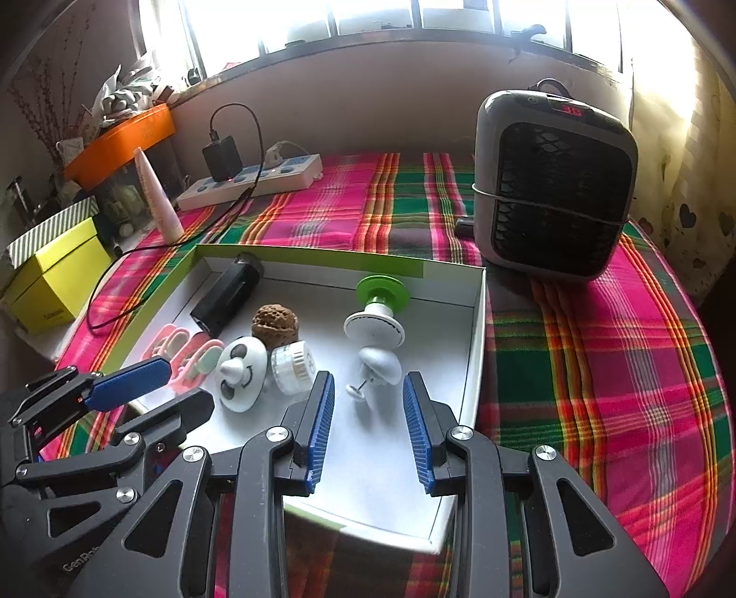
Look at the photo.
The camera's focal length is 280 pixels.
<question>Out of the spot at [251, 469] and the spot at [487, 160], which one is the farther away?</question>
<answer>The spot at [487, 160].</answer>
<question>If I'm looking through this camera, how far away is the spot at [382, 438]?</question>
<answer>13.2 cm.</answer>
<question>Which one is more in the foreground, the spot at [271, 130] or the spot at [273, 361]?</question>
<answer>The spot at [273, 361].</answer>
